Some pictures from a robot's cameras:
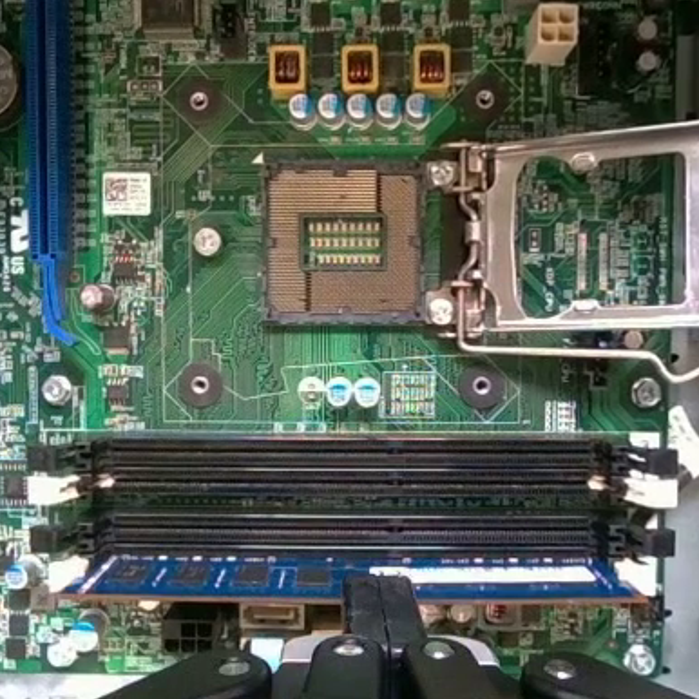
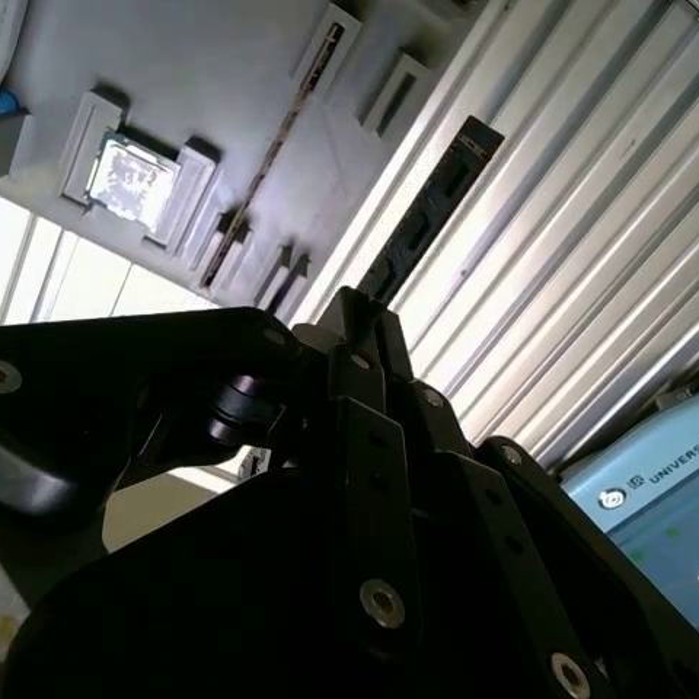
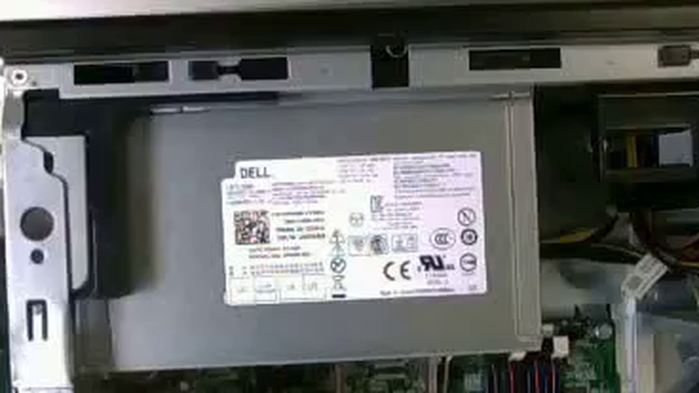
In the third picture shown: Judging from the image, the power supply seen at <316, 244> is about twelve centimetres long.
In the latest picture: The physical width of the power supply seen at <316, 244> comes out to eight centimetres.
